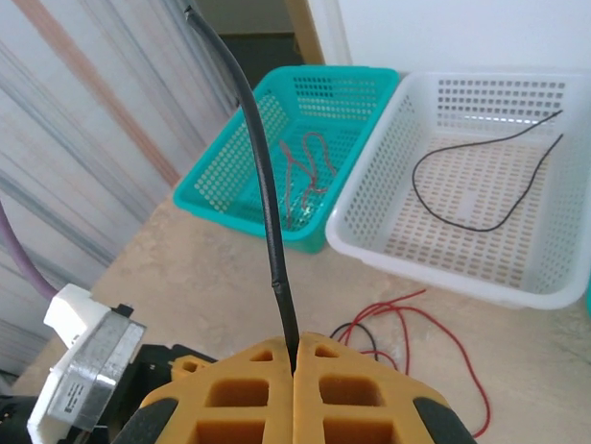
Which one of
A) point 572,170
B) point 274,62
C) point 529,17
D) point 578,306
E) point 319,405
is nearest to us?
point 319,405

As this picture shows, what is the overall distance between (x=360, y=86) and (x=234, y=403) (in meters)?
0.656

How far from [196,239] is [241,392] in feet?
2.045

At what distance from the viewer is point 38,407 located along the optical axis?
0.598 feet

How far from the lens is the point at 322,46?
0.780 metres

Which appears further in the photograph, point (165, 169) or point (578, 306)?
point (165, 169)

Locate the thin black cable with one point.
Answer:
(263, 182)

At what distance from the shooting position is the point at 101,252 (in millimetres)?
759

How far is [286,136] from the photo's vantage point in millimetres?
755

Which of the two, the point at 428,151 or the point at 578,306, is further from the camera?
the point at 428,151

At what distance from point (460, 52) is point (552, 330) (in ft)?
1.541

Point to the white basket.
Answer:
[439,264]

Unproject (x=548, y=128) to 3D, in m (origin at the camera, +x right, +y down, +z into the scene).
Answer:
(0.365, -0.135, 0.541)

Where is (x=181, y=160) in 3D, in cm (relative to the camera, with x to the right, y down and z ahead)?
(-26.3, -14.3, 87.1)

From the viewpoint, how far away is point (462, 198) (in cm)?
54.2

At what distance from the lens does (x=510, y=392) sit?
0.395 metres

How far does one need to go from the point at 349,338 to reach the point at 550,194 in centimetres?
32.7

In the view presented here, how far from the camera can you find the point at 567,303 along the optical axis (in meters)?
0.332

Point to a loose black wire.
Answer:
(478, 143)

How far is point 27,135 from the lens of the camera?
0.604m
